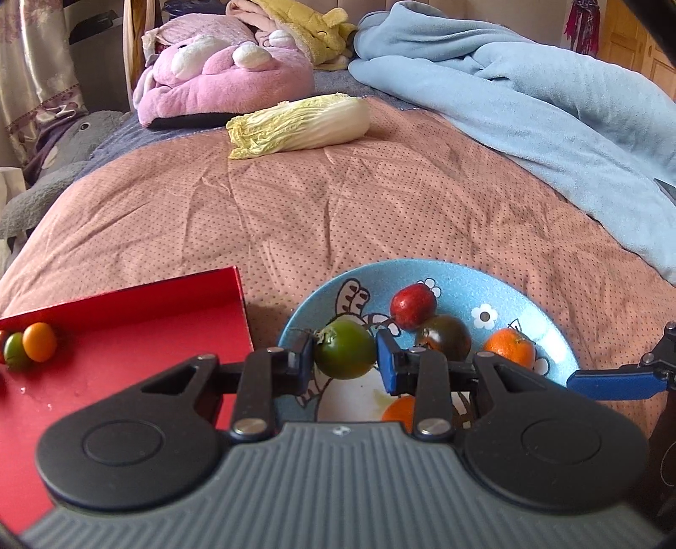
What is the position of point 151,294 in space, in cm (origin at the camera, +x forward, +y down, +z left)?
(19.6, 2.5, 13.9)

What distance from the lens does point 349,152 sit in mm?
417

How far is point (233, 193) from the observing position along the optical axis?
0.341 metres

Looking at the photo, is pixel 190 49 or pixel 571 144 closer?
pixel 571 144

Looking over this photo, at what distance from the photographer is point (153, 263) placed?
0.830ft

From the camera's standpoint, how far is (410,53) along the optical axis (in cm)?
69.7

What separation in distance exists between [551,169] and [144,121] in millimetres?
721

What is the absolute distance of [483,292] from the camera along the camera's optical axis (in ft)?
0.767

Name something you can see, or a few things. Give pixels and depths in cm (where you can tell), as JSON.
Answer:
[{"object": "grey plush", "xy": [64, 178]}, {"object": "blue cartoon plate", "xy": [507, 287], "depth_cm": 22.4}, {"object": "blue blanket", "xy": [528, 93]}, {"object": "green tomato", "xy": [343, 353], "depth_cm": 12.6}, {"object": "napa cabbage", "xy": [300, 123], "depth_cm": 40.3}, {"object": "red tray", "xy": [127, 338], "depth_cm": 18.9}]

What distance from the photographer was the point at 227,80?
447 millimetres

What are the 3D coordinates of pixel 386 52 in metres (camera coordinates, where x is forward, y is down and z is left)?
(0.764, -0.601, -0.126)

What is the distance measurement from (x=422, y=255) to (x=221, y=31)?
45.48 inches

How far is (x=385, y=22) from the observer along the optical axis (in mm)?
686

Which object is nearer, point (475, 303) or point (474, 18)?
point (475, 303)

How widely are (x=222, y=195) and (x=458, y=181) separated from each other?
0.939ft

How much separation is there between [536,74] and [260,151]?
0.498 meters

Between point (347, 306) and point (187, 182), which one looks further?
point (187, 182)

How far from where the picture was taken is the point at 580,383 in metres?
0.124
